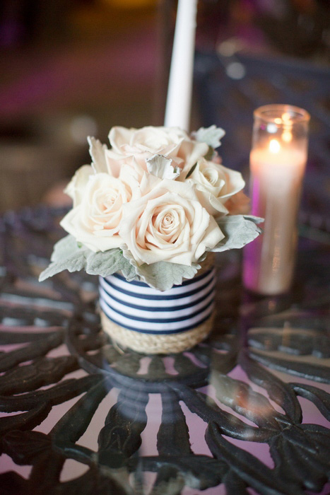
- If I drew a straight line from the dusty miller leaf at (87, 261) to the rose centerpiece at (154, 232), how long would it be? Give it in cm. Number only.
= 6.8
- Of the two, the dusty miller leaf at (87, 261) and the glass candle holder at (275, 195), which one is farther back?
= glass candle holder
- From the viewpoint of this shot, is the striped vase at (157, 312) under 200 centimetres away?
= Yes.
- Where along the depth axis is the rose centerpiece at (154, 232), counting from the camera? Give it in cm. Number only.
= 58.8
- camera to the cream rose at (168, 225) distance pls
Give it in cm. Number only.
= 59.2
- Kindly provide the distance between the spot at pixel (300, 129) and the spot at pixel (88, 423). Give it in cm. Number only.
= 36.5
